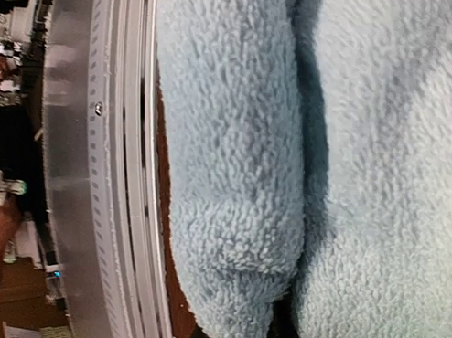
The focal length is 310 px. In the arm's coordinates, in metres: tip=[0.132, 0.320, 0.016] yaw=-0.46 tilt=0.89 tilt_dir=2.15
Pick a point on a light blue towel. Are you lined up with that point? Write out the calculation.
Light blue towel: at (411, 21)
Where the gripper would land if lowered vertically: (265, 302)
Offset right in the picture ≈ 0.053 m
Offset up in the picture ≈ 0.077 m
Picture right, in the arm's axes = (cos(yaw), sin(yaw)) = (cos(-0.46), sin(-0.46)) = (0.896, -0.444)
Picture up, in the arm's axes = (-sin(yaw), cos(yaw)) = (0.444, 0.896)
Move = offset right × picture right + offset up × picture up = 0.053 × (0.896, -0.444) + 0.077 × (0.444, 0.896) = (0.082, 0.045) m
Goal = tip + move = (0.132, 0.320) + (0.082, 0.045) = (0.214, 0.365) m
Distance to move = √(0.082² + 0.045²) = 0.094 m
Lined up (within 0.02 m)? 0.094 ≥ 0.02, so no
